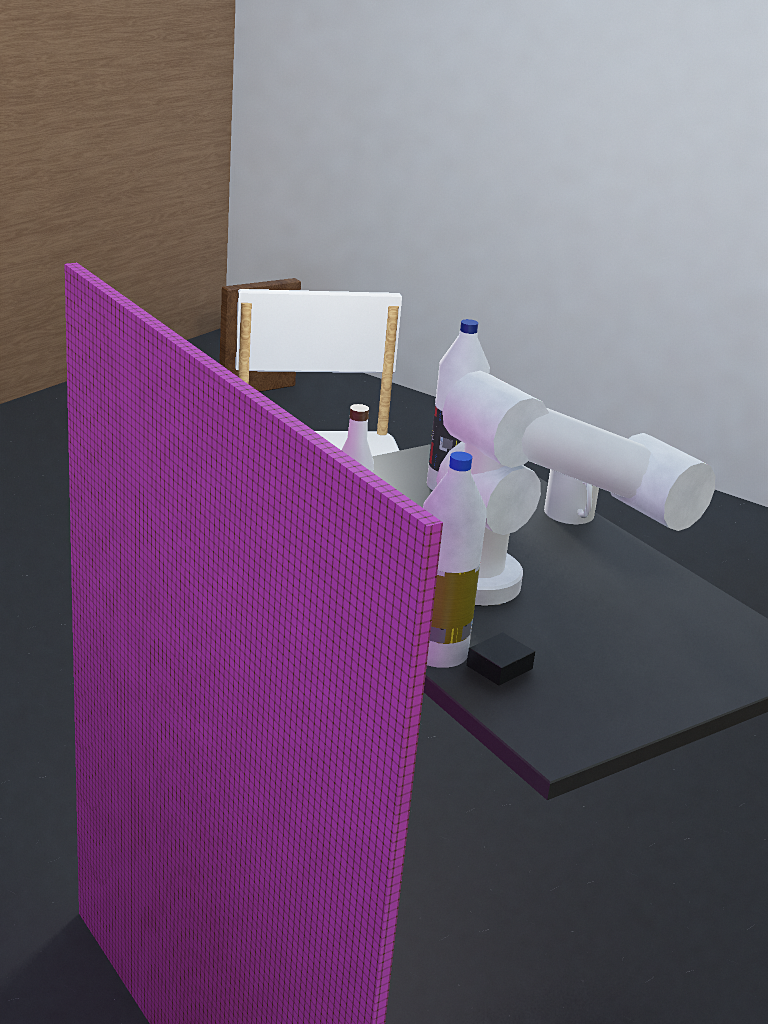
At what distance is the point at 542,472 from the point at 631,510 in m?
0.362

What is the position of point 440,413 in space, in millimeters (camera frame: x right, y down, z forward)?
(99, -172, 2398)

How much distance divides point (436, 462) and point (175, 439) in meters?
0.686

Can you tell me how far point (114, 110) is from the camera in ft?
15.770

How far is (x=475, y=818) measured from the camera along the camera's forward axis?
301.0 centimetres

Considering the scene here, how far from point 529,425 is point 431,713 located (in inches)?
58.59

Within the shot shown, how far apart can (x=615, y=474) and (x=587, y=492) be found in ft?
1.051

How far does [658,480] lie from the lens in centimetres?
199.2

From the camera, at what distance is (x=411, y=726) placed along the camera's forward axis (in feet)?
4.974

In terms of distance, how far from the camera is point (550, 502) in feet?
7.864

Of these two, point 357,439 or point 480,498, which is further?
point 357,439

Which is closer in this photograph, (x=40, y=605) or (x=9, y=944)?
(x=9, y=944)

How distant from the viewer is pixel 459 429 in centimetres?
203.3

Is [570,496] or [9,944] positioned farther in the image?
[9,944]

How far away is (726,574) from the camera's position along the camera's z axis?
4.124 m

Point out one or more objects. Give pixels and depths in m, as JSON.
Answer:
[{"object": "bottle", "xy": [456, 561], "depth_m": 1.870}]

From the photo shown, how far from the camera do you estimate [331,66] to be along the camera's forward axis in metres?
4.988

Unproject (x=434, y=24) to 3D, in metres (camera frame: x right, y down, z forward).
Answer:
(0.173, -1.670, 4.692)
